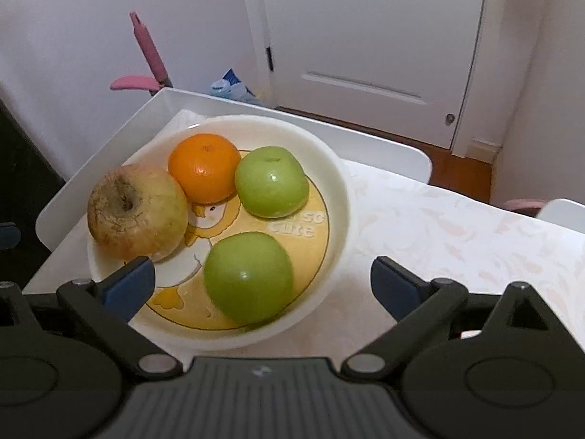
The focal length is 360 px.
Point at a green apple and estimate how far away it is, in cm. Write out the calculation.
Pixel: (246, 269)
Edge pixels: (234, 234), (263, 321)
Size in pixels = sqrt((263 - 234)**2 + (321 - 234)**2) = 92 px
Actual size ~ 5.4 cm
Depth = focal length * actual size / size in pixels = 360 * 5.4 / 92 = 21.1 cm
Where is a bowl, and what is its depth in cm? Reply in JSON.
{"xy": [325, 235], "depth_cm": 25.4}
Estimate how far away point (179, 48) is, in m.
1.01
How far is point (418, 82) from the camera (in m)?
1.12
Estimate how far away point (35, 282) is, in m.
0.25
